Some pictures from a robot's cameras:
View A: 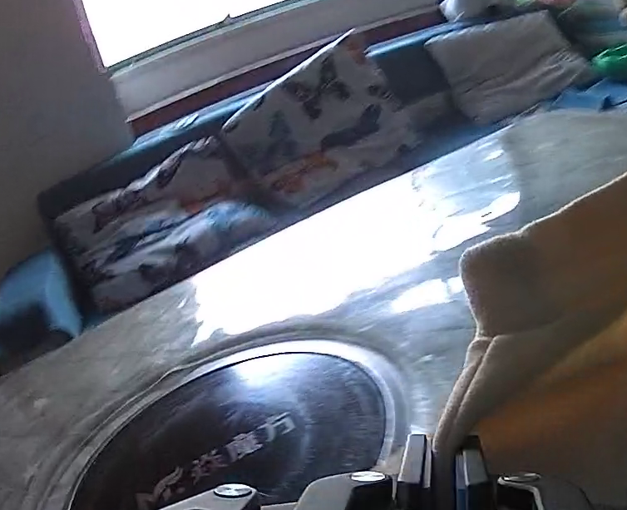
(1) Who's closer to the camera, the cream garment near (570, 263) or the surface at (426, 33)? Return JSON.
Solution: {"estimate": "cream garment near (570, 263)"}
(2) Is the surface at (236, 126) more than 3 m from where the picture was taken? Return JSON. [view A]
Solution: {"estimate": false}
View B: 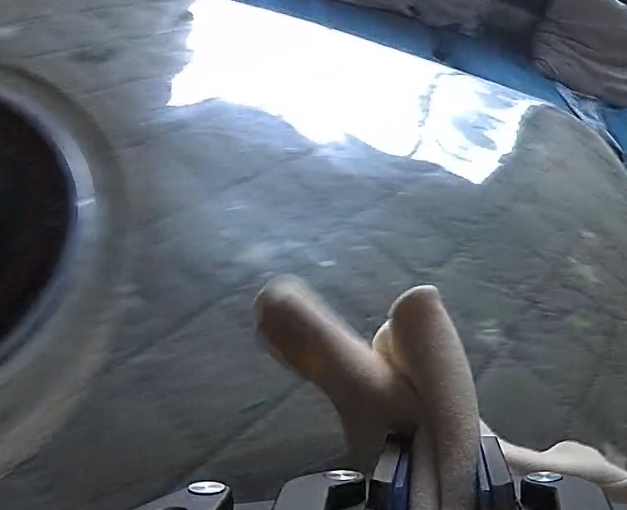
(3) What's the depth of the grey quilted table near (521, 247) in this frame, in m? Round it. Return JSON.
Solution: {"estimate_m": 0.4}
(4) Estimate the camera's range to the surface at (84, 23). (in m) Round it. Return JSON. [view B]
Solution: {"estimate_m": 0.4}
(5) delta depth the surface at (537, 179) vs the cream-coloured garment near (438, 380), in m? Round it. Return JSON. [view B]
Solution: {"estimate_m": 0.3}
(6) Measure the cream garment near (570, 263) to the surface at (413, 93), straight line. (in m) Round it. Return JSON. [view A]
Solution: {"estimate_m": 2.2}
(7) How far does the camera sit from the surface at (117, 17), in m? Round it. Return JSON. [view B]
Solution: {"estimate_m": 0.4}
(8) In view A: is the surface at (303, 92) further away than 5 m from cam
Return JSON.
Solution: {"estimate": false}
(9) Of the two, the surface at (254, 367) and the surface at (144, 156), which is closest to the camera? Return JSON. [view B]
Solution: {"estimate": "surface at (254, 367)"}
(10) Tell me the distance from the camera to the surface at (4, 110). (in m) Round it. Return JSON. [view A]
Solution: {"estimate_m": 1.9}
